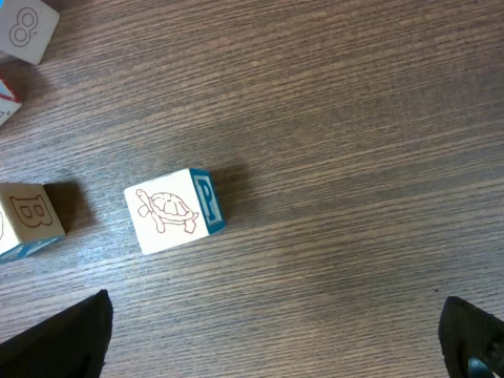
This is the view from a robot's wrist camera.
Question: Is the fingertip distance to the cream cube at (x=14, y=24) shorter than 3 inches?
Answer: no

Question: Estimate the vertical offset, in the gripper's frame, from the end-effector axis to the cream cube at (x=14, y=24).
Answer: up: 3.0 inches

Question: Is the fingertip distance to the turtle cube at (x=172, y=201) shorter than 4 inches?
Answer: yes

